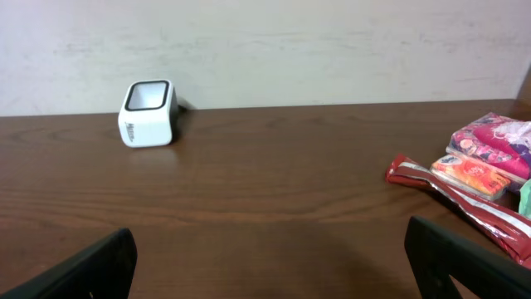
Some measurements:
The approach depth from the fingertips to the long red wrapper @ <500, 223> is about 5.9 in.
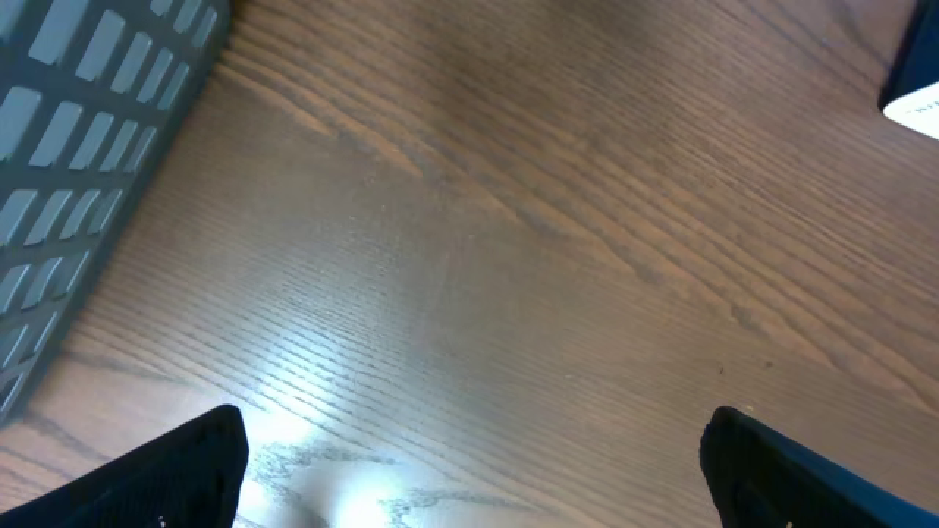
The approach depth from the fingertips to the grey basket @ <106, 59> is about 5.0 in.
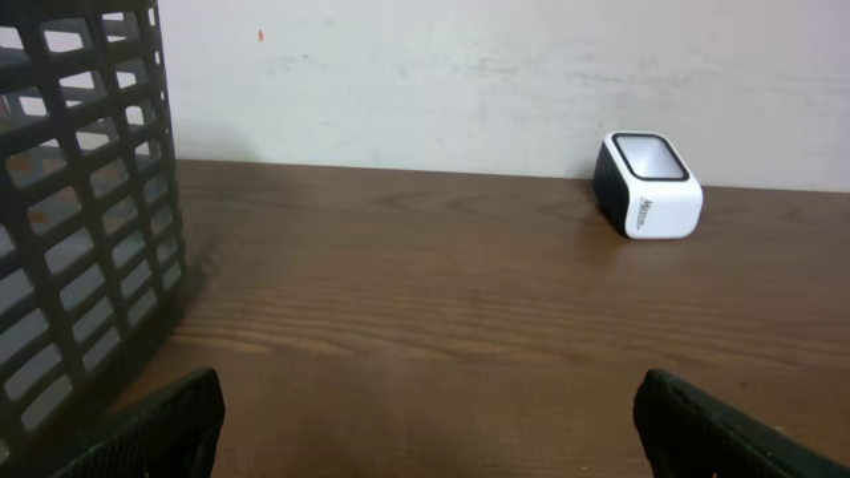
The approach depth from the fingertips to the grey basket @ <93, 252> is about 5.1 in.
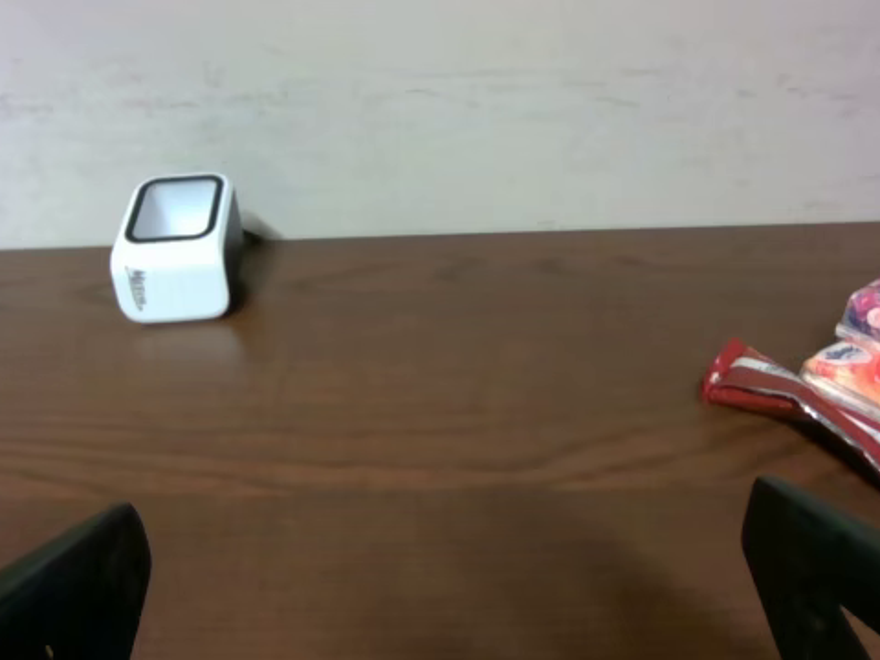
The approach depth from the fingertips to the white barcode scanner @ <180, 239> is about 14.9 in.
